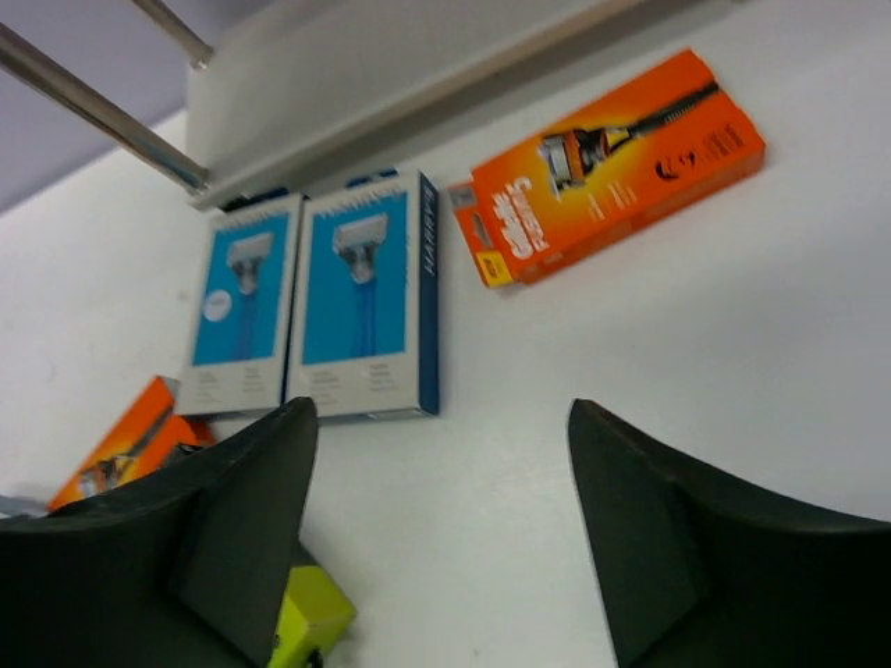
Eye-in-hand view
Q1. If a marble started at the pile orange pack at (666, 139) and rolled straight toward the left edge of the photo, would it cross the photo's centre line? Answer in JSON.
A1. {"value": "yes"}

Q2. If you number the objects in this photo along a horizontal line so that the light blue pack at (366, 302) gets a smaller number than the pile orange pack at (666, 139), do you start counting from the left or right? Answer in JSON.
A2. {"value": "left"}

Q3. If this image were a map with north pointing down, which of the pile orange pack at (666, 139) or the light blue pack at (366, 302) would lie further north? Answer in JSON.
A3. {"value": "the light blue pack"}

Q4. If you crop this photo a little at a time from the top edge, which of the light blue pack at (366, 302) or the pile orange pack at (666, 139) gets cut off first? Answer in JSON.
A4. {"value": "the pile orange pack"}

